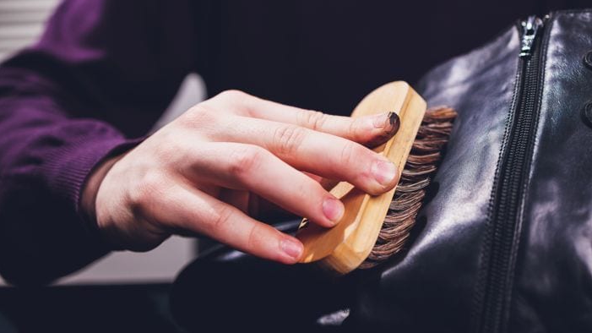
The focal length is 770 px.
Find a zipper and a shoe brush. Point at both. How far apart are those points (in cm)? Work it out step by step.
Zipper: pixel (510, 191), depth ~ 40.4 cm
Shoe brush: pixel (393, 206), depth ~ 44.0 cm
Gap across the image ~ 6.0 cm
Depth gap = 44.0 - 40.4 = 3.6 cm
Distance = sqrt(gap across the image**2 + depth gap**2) = sqrt(6.0**2 + 3.6**2) = 7.0 cm
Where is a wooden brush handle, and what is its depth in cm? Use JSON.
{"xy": [356, 201], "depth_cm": 42.3}
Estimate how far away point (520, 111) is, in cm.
43.6
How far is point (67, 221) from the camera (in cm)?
56.2
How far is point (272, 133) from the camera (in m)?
0.45
